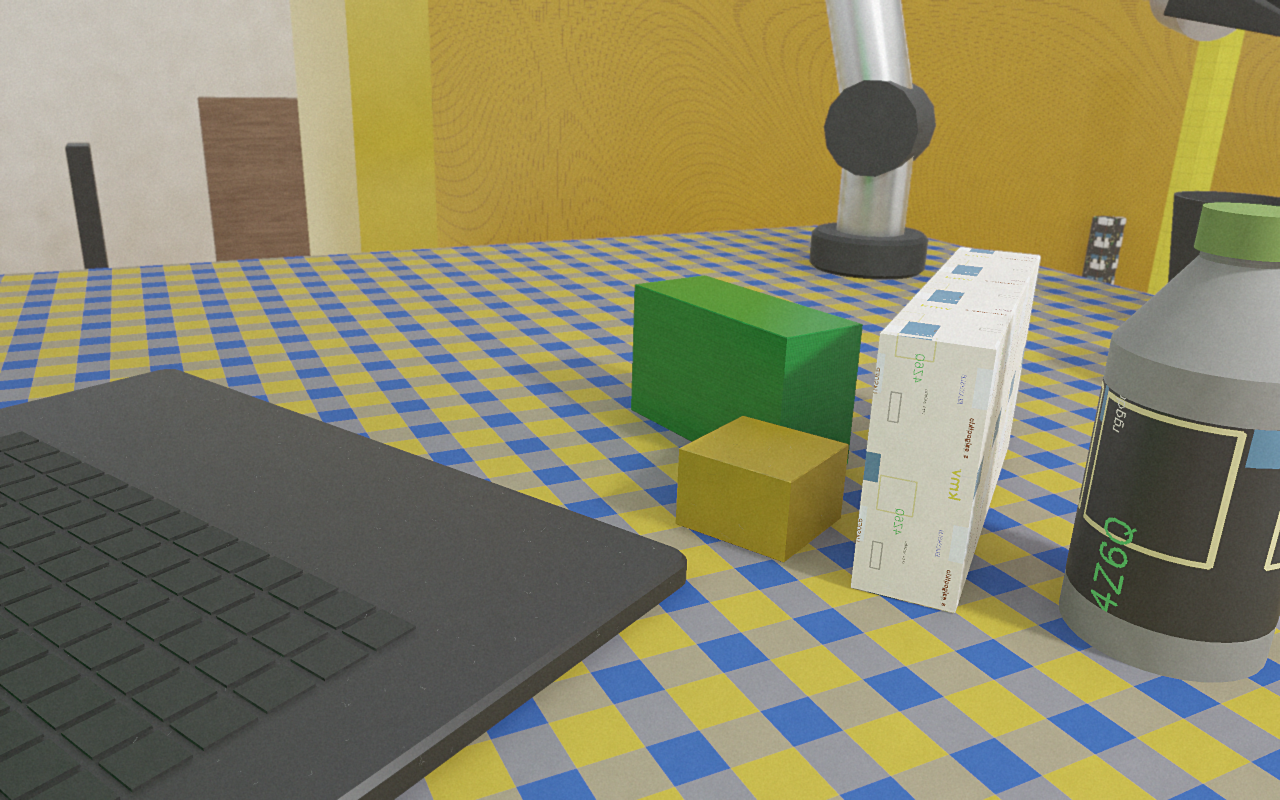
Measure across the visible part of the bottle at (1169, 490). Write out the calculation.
True span ≈ 12.7 cm
Opposite edges: (1169, 282), (1169, 676)
Span in the image = 676 - 282 = 394 px
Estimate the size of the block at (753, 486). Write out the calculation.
True span ≈ 7.2 cm
Opposite edges: (678, 466), (841, 510)
Span in the image = √((841 - 678)² + (510 - 466)²) = 169 px
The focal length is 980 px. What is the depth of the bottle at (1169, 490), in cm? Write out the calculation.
Depth = focal length × true span / span in the image = 980 × 12.7 / 394 = 31.6 cm
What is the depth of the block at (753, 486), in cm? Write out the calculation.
Depth = focal length × true span / span in the image = 980 × 7.2 / 169 = 41.8 cm
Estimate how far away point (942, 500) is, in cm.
34.1
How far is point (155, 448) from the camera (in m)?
0.441
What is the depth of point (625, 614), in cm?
33.1
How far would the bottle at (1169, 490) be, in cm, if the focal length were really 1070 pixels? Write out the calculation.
Depth = focal length × true span / span in the image = 1070 × 12.7 / 394 = 34.5 cm
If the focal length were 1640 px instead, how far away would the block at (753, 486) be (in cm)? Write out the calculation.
Depth = focal length × true span / span in the image = 1640 × 7.2 / 169 = 69.9 cm
